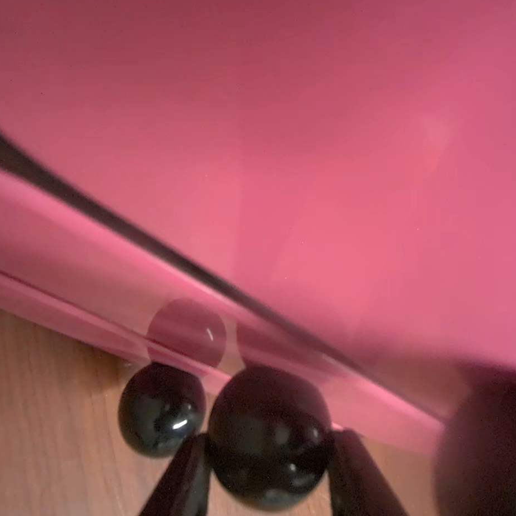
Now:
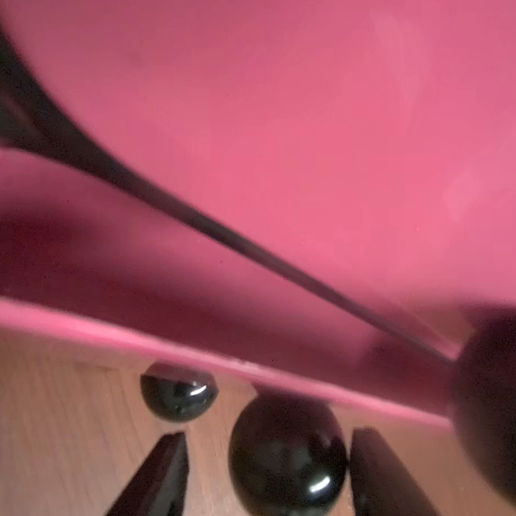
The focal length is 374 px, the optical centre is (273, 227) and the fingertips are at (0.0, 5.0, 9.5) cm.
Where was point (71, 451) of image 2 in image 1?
[42, 471]
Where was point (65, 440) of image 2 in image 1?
[37, 458]
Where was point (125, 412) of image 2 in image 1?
[104, 435]
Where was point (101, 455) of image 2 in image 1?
[74, 479]
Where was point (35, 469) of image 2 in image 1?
[2, 486]
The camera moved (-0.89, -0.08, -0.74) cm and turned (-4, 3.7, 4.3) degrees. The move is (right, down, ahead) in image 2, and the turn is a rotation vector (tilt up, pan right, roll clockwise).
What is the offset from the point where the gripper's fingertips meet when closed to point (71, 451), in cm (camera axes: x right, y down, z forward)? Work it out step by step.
In image 1: (42, 471)
Lens distortion: small
With the camera's turn undone = (42, 471) rotated by (4, -3.7, -4.3) degrees = (37, 461)
Shift in x = 37 - 71 = -34 px
Pixels from centre = 37 - 273 = -236 px
Depth = (focal length * move right - pixels from centre * move ahead) / shift = (374 * (-0.89) - (-236) * (-0.74)) / (-34) = (-332.86 - 174.64) / (-34) = -507.5 / (-34) = 14.9 cm
Right of the camera ≈ -8.1 cm
Down from the camera ≈ 8.3 cm
Offset = (right, down, depth) - fingertips = (-8.1, 8.3, 14.9) - (0.0, 5.0, 9.5) = (-8.1, 3.3, 5.4) cm
Between the fingers? no
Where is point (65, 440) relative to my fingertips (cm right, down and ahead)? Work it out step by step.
In image 1: (37, 458)
Lens distortion: small
With the camera's turn undone = (37, 458) rotated by (4, -3.7, -4.3) degrees = (30, 450)
Shift in x = 30 - 65 = -35 px
Pixels from centre = 30 - 273 = -243 px
Depth = (focal length * move right - pixels from centre * move ahead) / shift = (374 * (-0.89) - (-243) * (-0.74)) / (-35) = (-332.86 - 179.82) / (-35) = -512.68 / (-35) = 14.6 cm
Right of the camera ≈ -8.1 cm
Down from the camera ≈ 7.7 cm
Offset = (right, down, depth) - fingertips = (-8.1, 7.7, 14.6) - (0.0, 5.0, 9.5) = (-8.1, 2.7, 5.1) cm
Between the fingers? no
